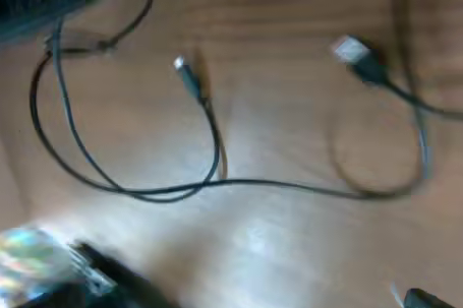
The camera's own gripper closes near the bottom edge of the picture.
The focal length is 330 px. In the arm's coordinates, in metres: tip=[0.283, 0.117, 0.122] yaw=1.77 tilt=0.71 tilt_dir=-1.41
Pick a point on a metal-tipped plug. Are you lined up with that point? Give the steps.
Metal-tipped plug: at (355, 51)
Spot straight below the gripper: (398, 173)
Error right in the picture ≈ -0.033 m
Error up in the picture ≈ 0.065 m
Picture right, in the arm's axes = (cos(yaw), sin(yaw)) = (cos(1.77), sin(1.77)) = (-0.198, 0.980)
Picture up, in the arm's axes = (-sin(yaw), cos(yaw)) = (-0.980, -0.198)
Move = error right × picture right + error up × picture up = -0.033 × (-0.198, 0.980) + 0.065 × (-0.980, -0.198) = (-0.057, -0.045) m
Goal = tip + move = (0.283, 0.117) + (-0.057, -0.045) = (0.226, 0.072) m
Distance to move = √((-0.057)² + (-0.045)²) = 0.073 m
Lined up (within 0.02 m)? 0.073 ≥ 0.02, so no
